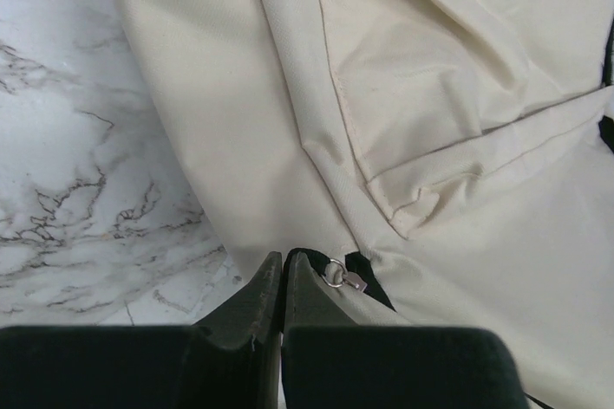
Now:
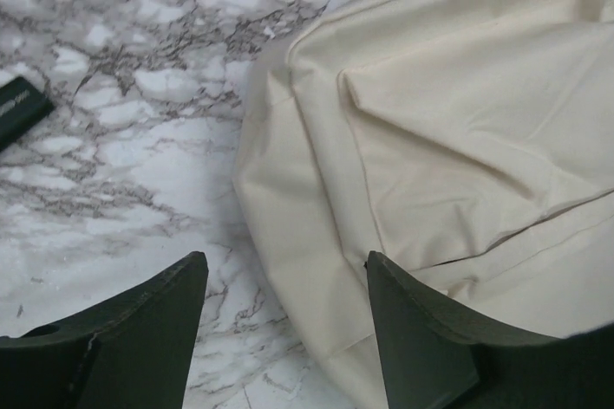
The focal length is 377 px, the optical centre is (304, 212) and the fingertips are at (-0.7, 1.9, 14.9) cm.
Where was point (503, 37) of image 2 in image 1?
out of view
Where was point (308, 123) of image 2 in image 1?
out of view
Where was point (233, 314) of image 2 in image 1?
[113, 213]
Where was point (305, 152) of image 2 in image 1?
out of view
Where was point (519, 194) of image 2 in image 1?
[497, 80]
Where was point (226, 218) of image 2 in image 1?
[107, 80]
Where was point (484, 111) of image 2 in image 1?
out of view
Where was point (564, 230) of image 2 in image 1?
[542, 132]
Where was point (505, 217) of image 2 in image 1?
[488, 104]
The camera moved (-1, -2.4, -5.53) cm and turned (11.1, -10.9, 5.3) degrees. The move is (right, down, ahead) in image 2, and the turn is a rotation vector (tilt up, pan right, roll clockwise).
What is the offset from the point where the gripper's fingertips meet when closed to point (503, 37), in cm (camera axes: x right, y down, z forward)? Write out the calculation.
Match in image 1: out of view, so can't triangulate
Estimated depth ≈ 24.5 cm
Right of the camera ≈ 13.1 cm
Down from the camera ≈ -11.5 cm
Offset = (right, down, depth) − fingertips = (13.1, -11.5, 24.5) − (-0.7, 1.9, 14.9) = (13.8, -13.4, 9.6) cm
Is that point where the fingertips would close? no
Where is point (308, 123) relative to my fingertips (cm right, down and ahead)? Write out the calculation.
Match in image 1: out of view, so can't triangulate
Estimated depth ≈ 21.5 cm
Right of the camera = (x − centre x) × depth ÷ focal length = (308 − 304) × 21.5 ÷ 377 = 0.2 cm
Down from the camera = (y − centre y) × depth ÷ focal length = (123 − 212) × 21.5 ÷ 377 = -5.1 cm
Offset = (right, down, depth) − fingertips = (0.2, -5.1, 21.5) − (-0.7, 1.9, 14.9) = (0.9, -7.0, 6.6) cm
Is that point where the fingertips would close? no
